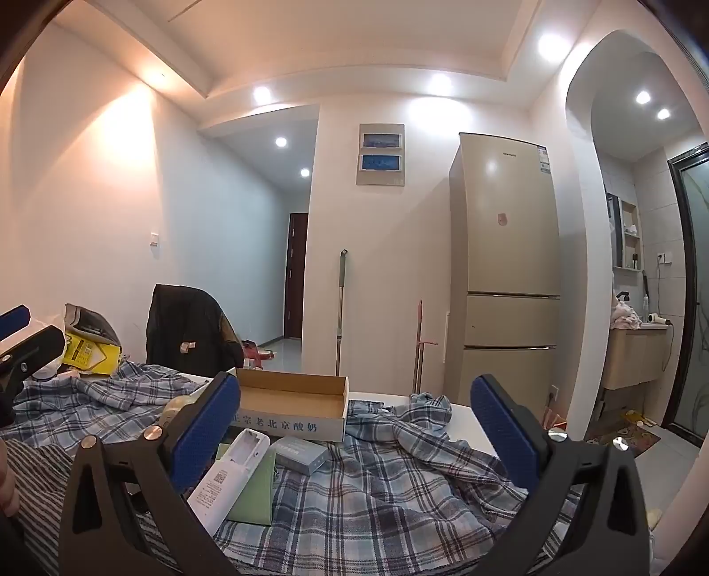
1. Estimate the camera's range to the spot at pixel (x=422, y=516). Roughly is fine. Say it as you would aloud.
Eighteen centimetres
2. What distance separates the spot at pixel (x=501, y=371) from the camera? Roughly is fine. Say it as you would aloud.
One hundred fourteen centimetres
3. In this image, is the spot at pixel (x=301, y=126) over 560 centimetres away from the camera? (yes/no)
No
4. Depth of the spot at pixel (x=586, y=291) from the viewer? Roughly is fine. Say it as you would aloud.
One hundred eleven centimetres
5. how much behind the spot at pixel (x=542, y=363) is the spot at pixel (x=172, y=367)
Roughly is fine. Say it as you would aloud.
Twenty-three centimetres
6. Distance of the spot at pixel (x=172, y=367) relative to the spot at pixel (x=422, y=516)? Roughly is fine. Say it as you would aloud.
One hundred sixty-four centimetres
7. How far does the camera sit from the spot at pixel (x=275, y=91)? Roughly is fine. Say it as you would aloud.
One hundred sixty-seven centimetres
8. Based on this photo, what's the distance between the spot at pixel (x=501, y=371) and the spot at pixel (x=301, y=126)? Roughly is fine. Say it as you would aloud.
Two hundred sixty centimetres
